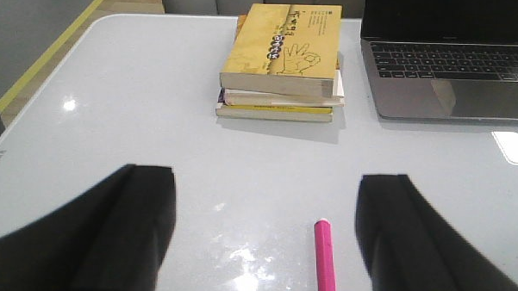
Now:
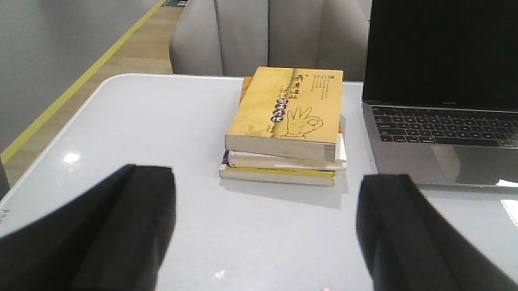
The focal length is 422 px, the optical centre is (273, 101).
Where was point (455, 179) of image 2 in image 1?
[454, 112]
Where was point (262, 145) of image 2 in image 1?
[258, 83]
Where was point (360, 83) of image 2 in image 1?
[359, 20]
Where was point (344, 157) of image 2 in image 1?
[341, 93]
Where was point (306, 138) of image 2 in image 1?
[303, 74]
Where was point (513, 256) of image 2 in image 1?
[509, 185]
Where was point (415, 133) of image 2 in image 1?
[415, 68]
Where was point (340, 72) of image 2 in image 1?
[338, 8]
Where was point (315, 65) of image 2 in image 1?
[312, 1]
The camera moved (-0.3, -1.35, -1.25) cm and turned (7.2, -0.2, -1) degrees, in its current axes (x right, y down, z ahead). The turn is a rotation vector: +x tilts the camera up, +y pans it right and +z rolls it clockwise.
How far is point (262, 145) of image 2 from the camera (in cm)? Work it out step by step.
Match in image 1: (258, 83)
Lens distortion: small
Corrected for the turn = (258, 83) rotated by (-7.2, 0.2, 1) degrees = (259, 136)
Shift in y = 136 - 145 = -9 px, too small to triangulate
Estimated depth: about 54.4 cm
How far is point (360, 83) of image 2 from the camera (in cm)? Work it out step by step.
Match in image 1: (359, 20)
Lens distortion: small
Corrected for the turn = (359, 20) rotated by (-7.2, 0.2, 1) degrees = (360, 75)
Shift in y = 75 - 83 = -8 px, too small to triangulate
Estimated depth: about 80.3 cm
